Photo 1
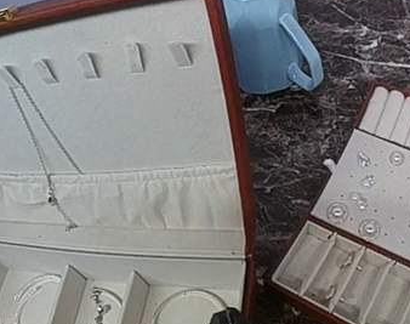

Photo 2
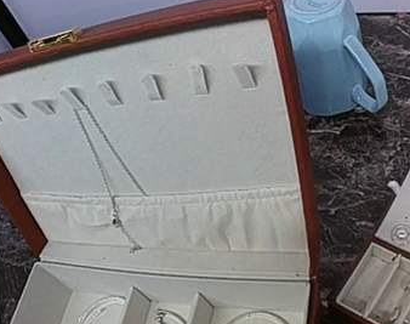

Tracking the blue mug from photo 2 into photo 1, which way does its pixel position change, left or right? Left.
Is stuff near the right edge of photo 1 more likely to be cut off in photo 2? Yes.
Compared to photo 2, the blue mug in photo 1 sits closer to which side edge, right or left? Left.
